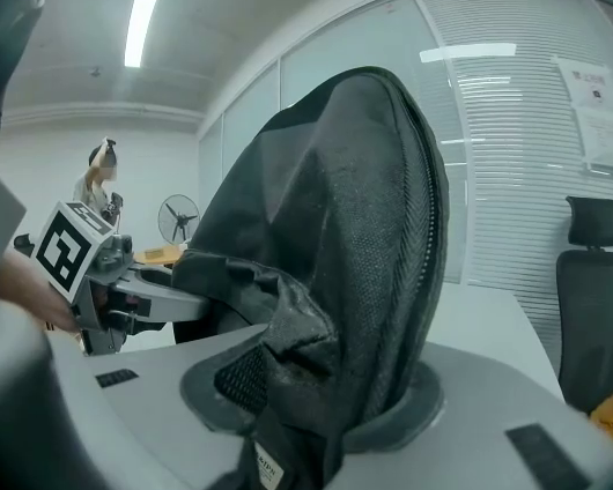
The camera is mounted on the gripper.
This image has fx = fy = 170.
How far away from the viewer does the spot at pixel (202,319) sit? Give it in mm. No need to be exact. 171 millimetres.
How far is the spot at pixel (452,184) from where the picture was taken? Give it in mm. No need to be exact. 526 millimetres.
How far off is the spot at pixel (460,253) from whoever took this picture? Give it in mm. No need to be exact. 545 millimetres.
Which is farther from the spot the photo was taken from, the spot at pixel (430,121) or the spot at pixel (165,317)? The spot at pixel (430,121).
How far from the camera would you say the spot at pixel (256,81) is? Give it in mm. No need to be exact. 1220 millimetres.
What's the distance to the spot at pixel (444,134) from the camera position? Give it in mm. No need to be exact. 500 millimetres.
